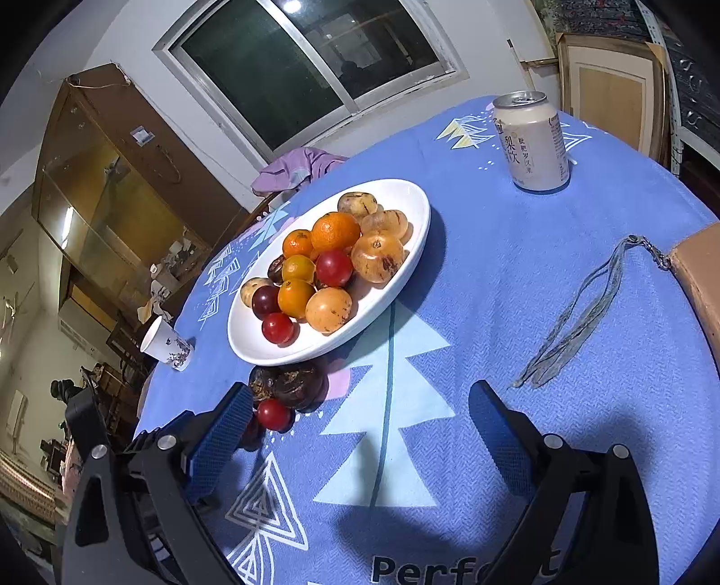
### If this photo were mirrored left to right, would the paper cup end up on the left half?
No

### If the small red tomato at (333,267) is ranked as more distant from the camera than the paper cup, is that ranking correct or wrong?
Wrong

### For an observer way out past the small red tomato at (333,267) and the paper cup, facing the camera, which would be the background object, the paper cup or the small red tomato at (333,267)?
The small red tomato

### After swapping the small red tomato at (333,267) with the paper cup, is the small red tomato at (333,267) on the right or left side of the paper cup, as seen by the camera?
Left

